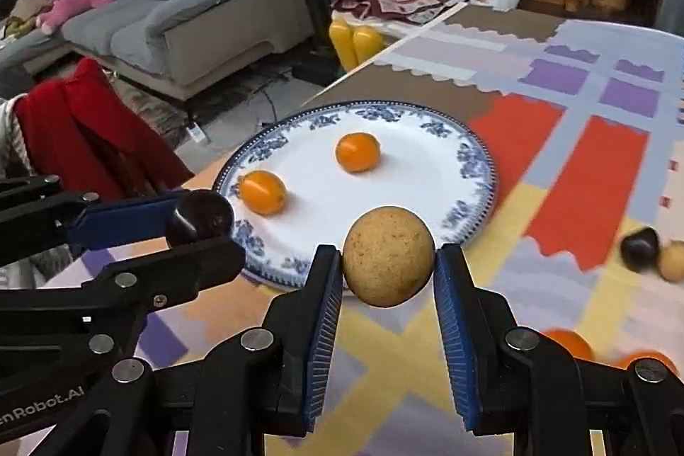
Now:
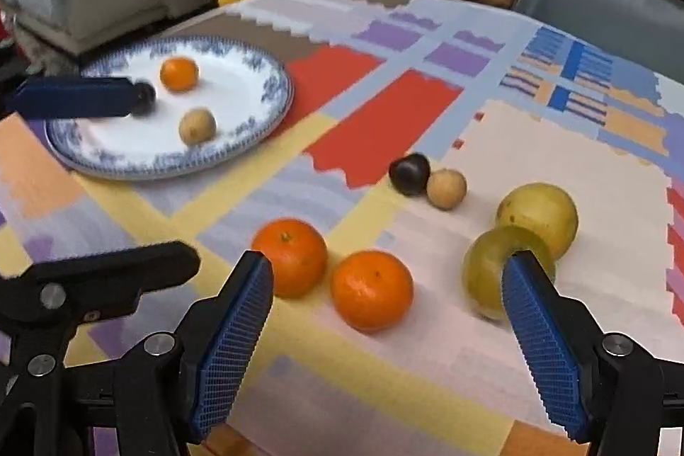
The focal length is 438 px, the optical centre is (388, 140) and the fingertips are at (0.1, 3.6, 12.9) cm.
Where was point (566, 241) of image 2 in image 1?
out of view
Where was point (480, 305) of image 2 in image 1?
out of view
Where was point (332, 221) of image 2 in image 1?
[576, 313]
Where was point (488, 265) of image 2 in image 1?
out of view
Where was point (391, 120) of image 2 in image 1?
[596, 183]
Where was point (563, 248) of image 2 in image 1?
out of view
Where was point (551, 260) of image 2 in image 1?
out of view
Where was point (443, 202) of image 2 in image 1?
[675, 275]
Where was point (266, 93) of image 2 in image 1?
[464, 167]
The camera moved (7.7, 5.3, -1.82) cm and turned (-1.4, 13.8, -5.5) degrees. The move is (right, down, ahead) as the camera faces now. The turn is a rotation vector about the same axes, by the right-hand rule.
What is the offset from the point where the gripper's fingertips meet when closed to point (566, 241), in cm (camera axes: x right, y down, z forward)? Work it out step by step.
In image 1: out of view, so can't triangulate
Depth by eye ≈ 22.9 cm
Right of the camera ≈ 10.1 cm
Down from the camera ≈ 5.7 cm
Offset = (right, down, depth) - fingertips = (10.1, 5.7, 22.9) - (0.1, 3.6, 12.9) = (10.0, 2.1, 10.0) cm
Between the fingers? no
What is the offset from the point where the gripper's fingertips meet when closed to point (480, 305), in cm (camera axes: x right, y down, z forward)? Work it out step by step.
In image 1: out of view, so can't triangulate
Depth by eye ≈ 20.3 cm
Right of the camera ≈ 4.6 cm
Down from the camera ≈ 8.2 cm
Offset = (right, down, depth) - fingertips = (4.6, 8.2, 20.3) - (0.1, 3.6, 12.9) = (4.5, 4.6, 7.4) cm
Between the fingers? no
